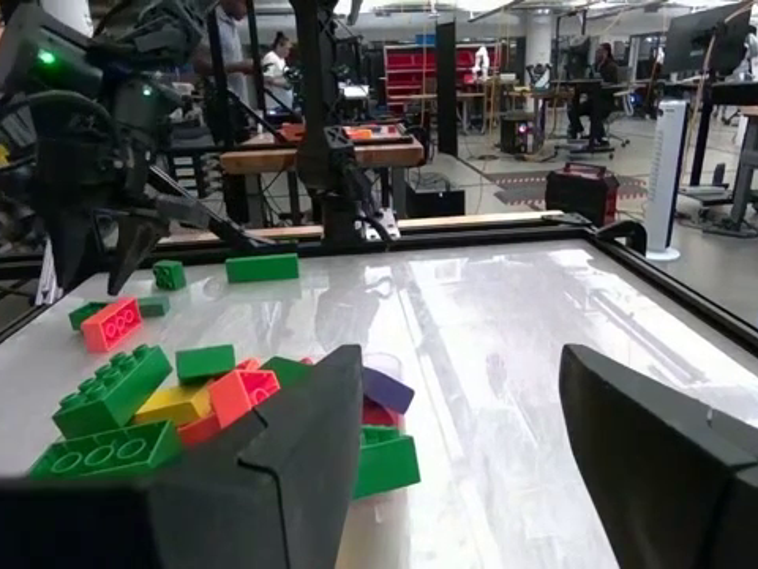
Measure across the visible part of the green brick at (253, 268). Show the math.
True span ≈ 9.1 cm
Edge pixels: (226, 271), (297, 265)
Span in the image = √((297 - 226)² + (271 - 265)²) = 71 px
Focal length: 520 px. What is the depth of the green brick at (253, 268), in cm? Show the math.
Depth = focal length × true span / span in the image = 520 × 9.1 / 71 = 66.6 cm
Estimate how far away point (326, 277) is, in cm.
68.5
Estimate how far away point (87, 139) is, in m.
0.442
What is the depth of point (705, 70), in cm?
311.0
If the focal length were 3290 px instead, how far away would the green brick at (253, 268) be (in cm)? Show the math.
Depth = focal length × true span / span in the image = 3290 × 9.1 / 71 = 421.7 cm
